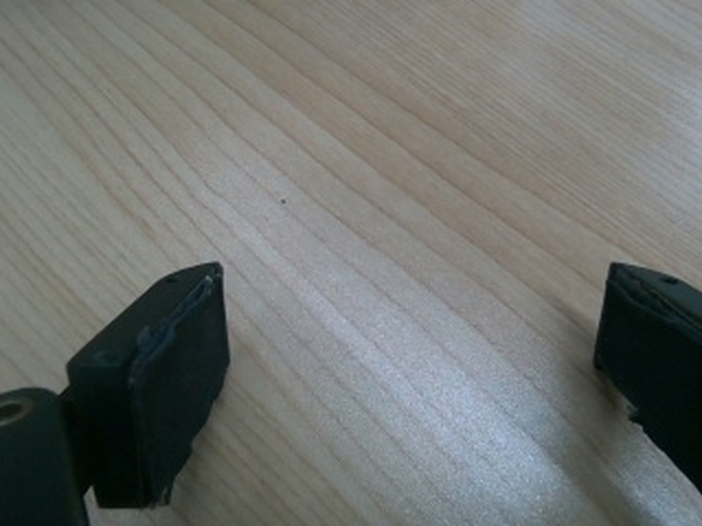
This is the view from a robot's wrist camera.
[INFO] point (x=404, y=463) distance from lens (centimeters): 9
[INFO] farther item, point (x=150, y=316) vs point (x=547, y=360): point (x=547, y=360)
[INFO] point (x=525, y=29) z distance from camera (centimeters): 15
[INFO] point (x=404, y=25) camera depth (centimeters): 16
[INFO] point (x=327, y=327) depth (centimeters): 11
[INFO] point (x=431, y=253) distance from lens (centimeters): 11
